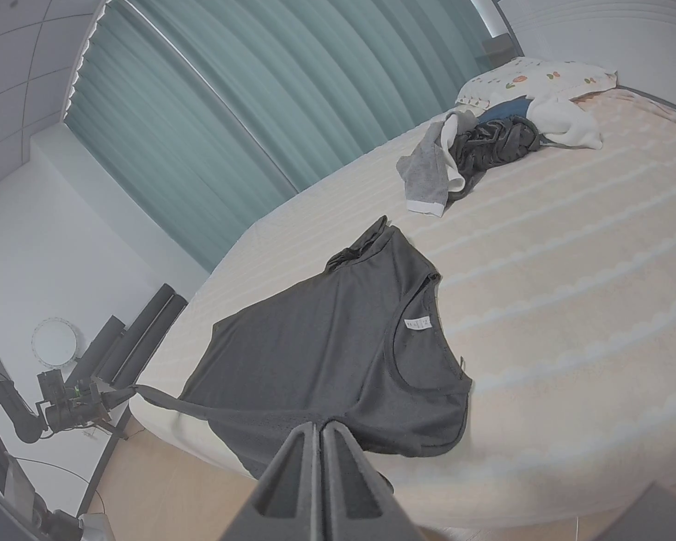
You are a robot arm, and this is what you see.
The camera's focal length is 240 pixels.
Distance from camera to the surface at x=166, y=151 minus distance to the surface at x=430, y=311: what is it? ~1.42 m
which of the surface at x=387, y=157 and the surface at x=231, y=207 does the camera see from farther away the surface at x=231, y=207
The surface at x=363, y=162 is how far from the camera? ~1.16 m
Camera distance of the surface at x=129, y=441? ~1.34 m
Measure the surface at x=363, y=162 to the surface at x=166, y=151, straight line. ~1.79 m
